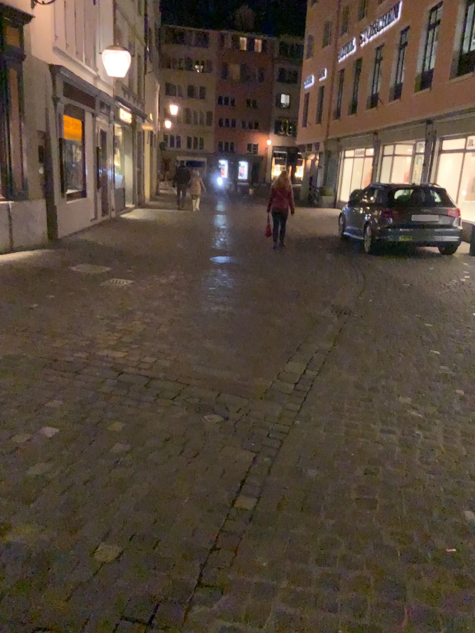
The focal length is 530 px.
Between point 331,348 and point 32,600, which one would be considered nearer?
point 32,600

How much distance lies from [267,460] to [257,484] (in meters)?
0.24

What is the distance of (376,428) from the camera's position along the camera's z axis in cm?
305

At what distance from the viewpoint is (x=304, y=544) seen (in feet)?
6.76

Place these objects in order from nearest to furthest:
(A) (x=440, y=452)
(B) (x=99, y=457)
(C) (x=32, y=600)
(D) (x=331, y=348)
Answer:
(C) (x=32, y=600)
(B) (x=99, y=457)
(A) (x=440, y=452)
(D) (x=331, y=348)

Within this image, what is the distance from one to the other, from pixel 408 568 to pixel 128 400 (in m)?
1.87

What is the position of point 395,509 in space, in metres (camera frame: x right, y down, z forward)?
(0.69, 0.86, 2.27)

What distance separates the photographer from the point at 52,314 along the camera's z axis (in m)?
4.92

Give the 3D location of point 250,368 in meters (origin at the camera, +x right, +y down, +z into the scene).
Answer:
(0.10, 0.44, 3.93)

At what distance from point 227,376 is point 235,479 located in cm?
130

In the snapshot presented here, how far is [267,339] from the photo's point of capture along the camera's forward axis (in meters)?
4.63

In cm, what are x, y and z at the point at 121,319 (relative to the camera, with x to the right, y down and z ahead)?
(-107, 9, 489)

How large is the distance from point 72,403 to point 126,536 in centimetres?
124

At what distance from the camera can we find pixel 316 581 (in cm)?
187

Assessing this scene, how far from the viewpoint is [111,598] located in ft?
5.76

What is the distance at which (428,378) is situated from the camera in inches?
153

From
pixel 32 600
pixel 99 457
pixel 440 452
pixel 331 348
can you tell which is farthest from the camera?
pixel 331 348

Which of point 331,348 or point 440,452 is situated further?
point 331,348

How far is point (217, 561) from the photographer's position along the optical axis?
6.44 ft

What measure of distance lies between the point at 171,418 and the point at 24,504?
103cm

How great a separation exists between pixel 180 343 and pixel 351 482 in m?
2.17

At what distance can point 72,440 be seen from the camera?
2705 mm
